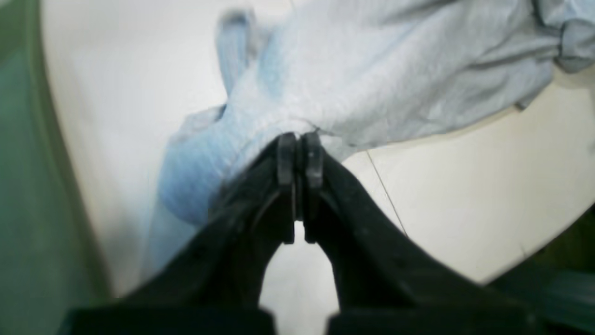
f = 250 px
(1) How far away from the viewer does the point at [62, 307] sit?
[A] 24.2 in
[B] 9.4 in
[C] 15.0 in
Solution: [B]
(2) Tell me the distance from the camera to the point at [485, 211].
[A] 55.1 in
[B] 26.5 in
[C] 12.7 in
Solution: [C]
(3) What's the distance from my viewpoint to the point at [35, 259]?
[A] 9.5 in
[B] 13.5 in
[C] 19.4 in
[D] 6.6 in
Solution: [A]
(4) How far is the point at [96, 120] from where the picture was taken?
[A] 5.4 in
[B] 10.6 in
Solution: [B]
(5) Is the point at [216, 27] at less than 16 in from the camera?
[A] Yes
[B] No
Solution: [A]
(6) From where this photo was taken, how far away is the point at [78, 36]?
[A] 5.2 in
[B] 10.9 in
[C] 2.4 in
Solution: [B]
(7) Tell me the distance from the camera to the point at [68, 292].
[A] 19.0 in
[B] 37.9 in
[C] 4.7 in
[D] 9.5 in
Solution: [D]
